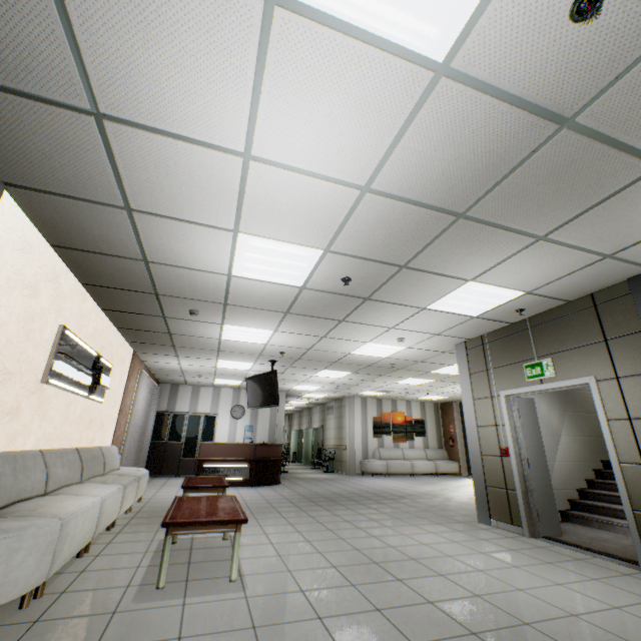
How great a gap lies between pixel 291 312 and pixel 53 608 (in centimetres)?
408

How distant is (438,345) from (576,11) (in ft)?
19.3

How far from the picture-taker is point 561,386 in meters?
4.63

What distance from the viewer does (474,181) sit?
2637 mm

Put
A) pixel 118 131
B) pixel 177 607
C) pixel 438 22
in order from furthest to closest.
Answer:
pixel 177 607 > pixel 118 131 > pixel 438 22

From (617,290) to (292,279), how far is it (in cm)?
424

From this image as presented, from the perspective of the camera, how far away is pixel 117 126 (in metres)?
2.24

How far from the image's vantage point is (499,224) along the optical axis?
3.16 m

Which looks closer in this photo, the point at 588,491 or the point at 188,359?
the point at 588,491

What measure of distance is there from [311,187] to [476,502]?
20.0ft

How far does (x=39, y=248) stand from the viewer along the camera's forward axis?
3490 millimetres

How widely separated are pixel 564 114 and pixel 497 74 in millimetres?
604

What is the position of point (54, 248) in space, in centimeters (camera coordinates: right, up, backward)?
(-309, 83, -372)

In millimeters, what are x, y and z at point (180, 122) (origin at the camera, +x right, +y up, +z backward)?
(-961, 1361, -2205)

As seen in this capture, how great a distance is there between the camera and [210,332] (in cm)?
645

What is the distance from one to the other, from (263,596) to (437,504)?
586cm

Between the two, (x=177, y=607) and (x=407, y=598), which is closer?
(x=177, y=607)

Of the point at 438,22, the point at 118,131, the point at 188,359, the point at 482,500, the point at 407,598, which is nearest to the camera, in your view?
the point at 438,22

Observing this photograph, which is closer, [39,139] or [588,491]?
[39,139]

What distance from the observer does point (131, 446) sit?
8.59 m

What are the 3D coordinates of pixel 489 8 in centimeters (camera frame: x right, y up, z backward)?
(84, 155, -159)

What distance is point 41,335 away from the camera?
377 centimetres

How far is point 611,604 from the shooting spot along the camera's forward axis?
2.79m
